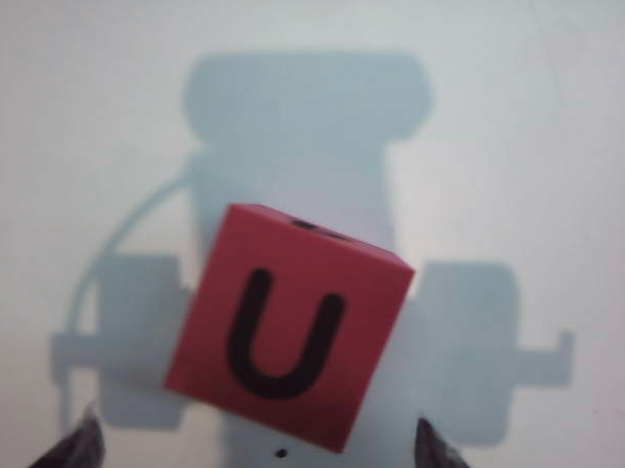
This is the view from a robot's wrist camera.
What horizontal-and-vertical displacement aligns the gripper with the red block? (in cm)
0.8 cm right; 0.8 cm up
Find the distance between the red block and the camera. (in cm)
roughly 11.8 cm
